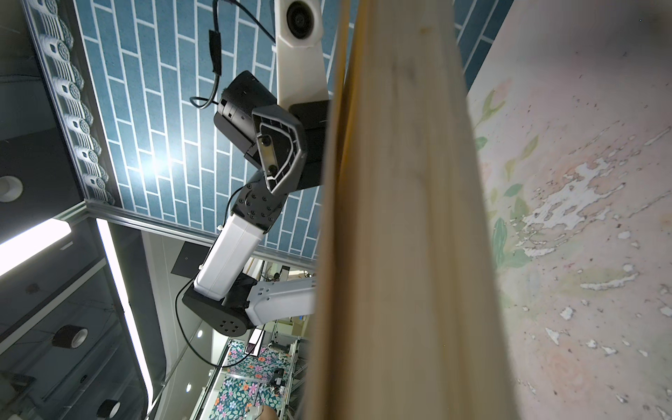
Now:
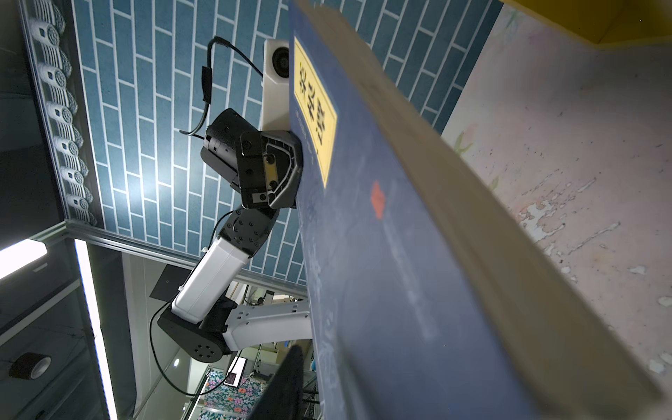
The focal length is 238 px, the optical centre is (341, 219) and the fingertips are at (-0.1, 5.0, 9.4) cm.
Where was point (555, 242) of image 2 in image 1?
[612, 205]
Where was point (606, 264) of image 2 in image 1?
out of view
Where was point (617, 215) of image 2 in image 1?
out of view
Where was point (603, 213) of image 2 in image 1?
out of view
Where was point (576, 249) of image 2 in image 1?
[640, 211]
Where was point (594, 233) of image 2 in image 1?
[666, 192]
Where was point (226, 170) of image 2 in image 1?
[241, 140]
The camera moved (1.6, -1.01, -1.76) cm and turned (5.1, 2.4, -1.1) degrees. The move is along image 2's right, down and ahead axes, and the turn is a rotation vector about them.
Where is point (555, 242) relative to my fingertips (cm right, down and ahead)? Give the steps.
Match in image 1: (612, 205)
Lens distortion: small
Without the rotation = (612, 205) rotated by (-5.1, -2.4, 1.1) degrees = (590, 231)
Shift in x = 590 − 555 = 35 px
Pixels from centre = 590 − 341 = 249 px
Depth = (focal length × move right − pixels from centre × move ahead) ÷ shift = (238 × 1.6 − 249 × (-1.76)) ÷ 35 = (380.8 − (-438.24)) ÷ 35 = 819.04 ÷ 35 = 23.4 cm
Right of the camera ≈ 21.0 cm
Down from the camera ≈ 2.1 cm
Offset = (right, down, depth) − fingertips = (21.0, 2.1, 23.4) − (-0.1, 5.0, 9.4) = (21.1, -2.9, 14.0) cm
Would closing now pinch that exact spot? no
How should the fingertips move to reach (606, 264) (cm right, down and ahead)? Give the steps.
Match in image 1: out of view, so can't triangulate
Depth by eye ≈ 19.6 cm
Right of the camera ≈ 21.8 cm
Down from the camera ≈ 3.4 cm
Offset = (right, down, depth) − fingertips = (21.8, 3.4, 19.6) − (-0.1, 5.0, 9.4) = (21.9, -1.6, 10.2) cm
Would closing now pinch that exact spot? no
